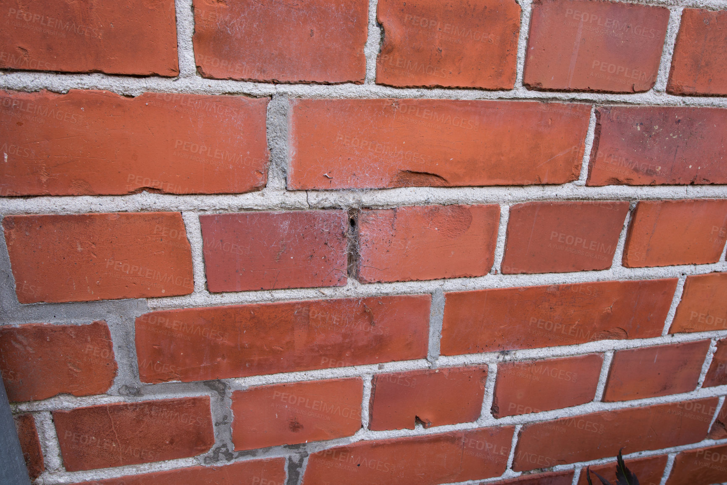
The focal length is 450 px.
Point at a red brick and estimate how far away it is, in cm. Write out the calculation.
Position in the image: (434, 143)
Endpoints: (292, 145), (584, 139)
Size in the image = √((584 - 292)² + (145 - 139)²) = 292 px
True size ≈ 21.0 cm
Distance = focal length · true size / size in the image = 450 · 21.0 / 292 = 32.4 cm
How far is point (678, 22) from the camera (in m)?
0.334
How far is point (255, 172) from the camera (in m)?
0.311
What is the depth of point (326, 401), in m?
0.365
